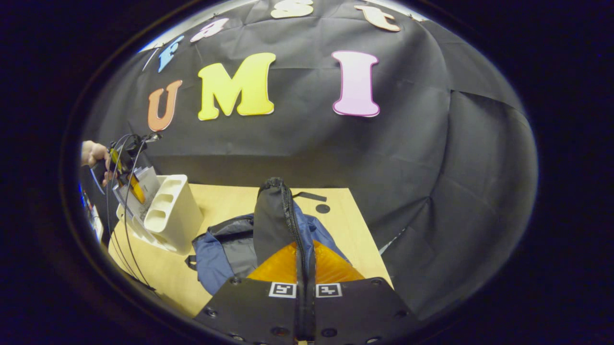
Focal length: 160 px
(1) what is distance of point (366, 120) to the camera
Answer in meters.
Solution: About 0.484 m
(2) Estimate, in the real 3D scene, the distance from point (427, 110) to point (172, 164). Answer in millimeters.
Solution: About 1262 mm
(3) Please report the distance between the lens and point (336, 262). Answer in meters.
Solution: About 0.101 m
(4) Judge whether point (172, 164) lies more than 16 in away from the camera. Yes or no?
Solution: Yes
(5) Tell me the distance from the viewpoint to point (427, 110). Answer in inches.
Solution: About 16.3 in
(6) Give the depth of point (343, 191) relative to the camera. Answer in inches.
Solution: About 27.5 in
